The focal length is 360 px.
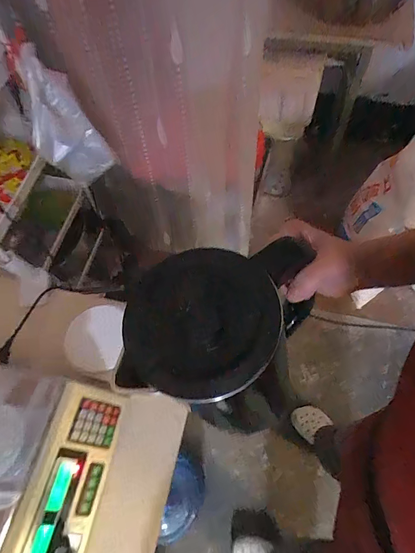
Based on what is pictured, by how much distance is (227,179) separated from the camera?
1.451 meters

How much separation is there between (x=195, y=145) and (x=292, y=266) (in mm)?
970

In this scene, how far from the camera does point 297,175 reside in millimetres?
1719

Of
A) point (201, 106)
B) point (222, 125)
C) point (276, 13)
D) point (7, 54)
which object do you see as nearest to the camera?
point (7, 54)

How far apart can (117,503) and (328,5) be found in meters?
1.331

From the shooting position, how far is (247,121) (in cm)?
128.3

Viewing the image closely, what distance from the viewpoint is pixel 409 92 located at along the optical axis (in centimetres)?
152.6

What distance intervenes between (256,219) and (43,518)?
1413 millimetres

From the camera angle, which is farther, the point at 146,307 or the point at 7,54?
the point at 7,54

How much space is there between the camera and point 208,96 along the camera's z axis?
3.436ft

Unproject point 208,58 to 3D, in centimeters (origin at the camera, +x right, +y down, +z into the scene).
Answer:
(0.3, -58.3, 94.9)

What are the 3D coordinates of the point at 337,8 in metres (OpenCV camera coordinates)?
(0.396, -0.815, 1.080)

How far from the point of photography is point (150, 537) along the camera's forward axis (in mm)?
520

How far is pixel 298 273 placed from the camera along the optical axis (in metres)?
0.316

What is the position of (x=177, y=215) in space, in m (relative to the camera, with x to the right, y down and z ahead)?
(-0.120, -0.244, 1.427)

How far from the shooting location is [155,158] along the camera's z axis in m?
1.126

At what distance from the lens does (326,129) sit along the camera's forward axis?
1580mm

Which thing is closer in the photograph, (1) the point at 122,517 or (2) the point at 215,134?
(1) the point at 122,517

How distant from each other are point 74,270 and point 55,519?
2.953 feet

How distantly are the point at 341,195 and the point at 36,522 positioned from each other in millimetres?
1990

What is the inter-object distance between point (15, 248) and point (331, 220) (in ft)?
5.578

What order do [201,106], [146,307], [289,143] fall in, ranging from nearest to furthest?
[146,307], [201,106], [289,143]
